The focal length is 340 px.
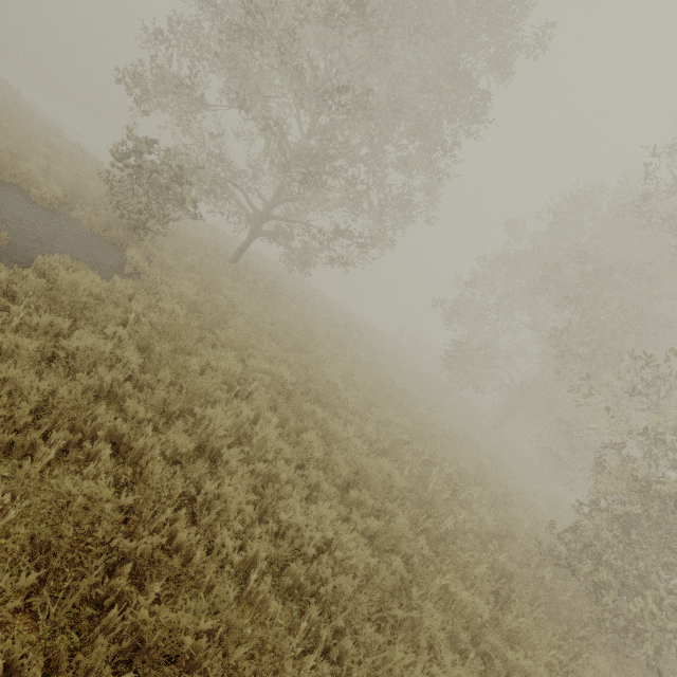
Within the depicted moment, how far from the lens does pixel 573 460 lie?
45.7ft

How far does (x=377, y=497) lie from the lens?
6492mm

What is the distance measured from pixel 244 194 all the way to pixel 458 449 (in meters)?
13.0

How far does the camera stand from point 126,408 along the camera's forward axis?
448 cm

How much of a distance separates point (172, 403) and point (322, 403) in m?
3.84

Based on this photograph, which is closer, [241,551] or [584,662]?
[241,551]

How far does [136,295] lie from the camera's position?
740 cm

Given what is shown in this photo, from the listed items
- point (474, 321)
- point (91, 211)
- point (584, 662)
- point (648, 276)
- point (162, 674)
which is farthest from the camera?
point (474, 321)

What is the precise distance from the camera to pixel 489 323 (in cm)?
1948

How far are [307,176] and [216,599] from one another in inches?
444

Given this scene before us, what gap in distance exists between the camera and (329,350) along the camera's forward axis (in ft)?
41.7

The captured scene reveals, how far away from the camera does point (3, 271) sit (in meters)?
5.24

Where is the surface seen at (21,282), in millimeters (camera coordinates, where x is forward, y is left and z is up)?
(5402, 5056, 886)

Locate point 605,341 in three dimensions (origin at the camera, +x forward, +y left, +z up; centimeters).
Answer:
(1157, -913, -9)

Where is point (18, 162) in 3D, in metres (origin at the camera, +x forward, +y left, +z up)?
(9.90, 9.36, 5.15)

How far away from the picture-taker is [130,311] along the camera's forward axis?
6648 mm

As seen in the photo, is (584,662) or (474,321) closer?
(584,662)

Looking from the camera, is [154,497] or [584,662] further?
[584,662]

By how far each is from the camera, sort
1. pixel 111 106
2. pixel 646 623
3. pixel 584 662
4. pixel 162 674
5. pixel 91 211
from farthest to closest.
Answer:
pixel 111 106
pixel 91 211
pixel 646 623
pixel 584 662
pixel 162 674

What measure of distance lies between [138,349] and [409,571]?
19.6ft

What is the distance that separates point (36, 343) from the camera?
166 inches

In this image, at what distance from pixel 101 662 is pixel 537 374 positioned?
21981 mm
